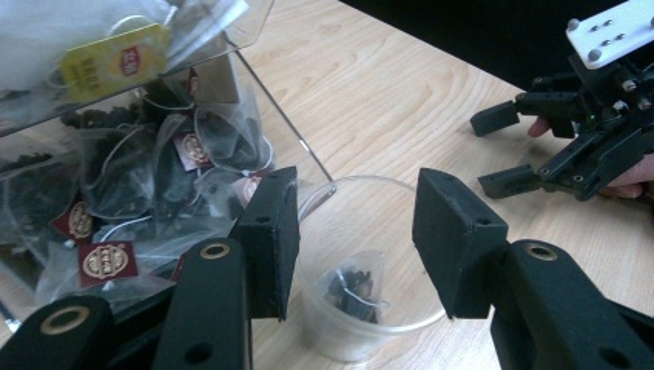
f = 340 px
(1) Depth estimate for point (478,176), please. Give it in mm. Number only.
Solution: 297
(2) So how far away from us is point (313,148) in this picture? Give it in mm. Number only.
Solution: 297
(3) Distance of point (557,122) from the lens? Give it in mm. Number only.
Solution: 296
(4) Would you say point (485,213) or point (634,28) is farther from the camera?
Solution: point (634,28)
